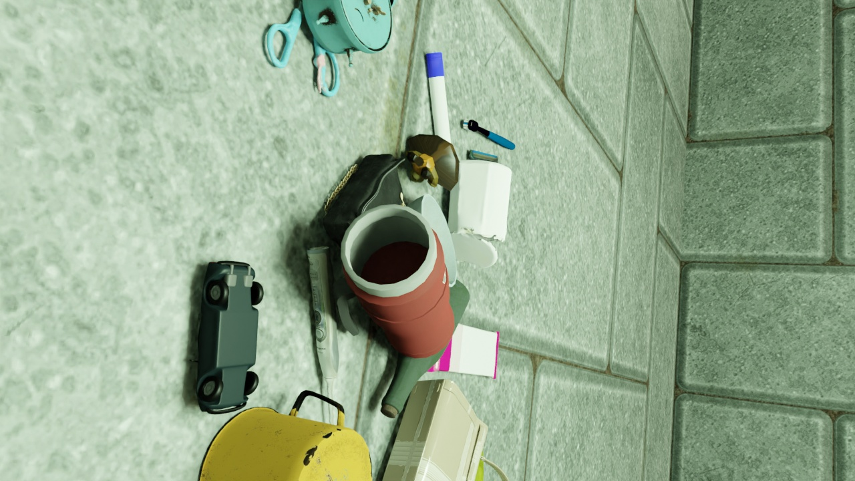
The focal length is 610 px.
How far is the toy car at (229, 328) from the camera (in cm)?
45.8
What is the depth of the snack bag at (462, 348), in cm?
81.6
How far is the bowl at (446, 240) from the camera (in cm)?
68.2
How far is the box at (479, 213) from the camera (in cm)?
77.1
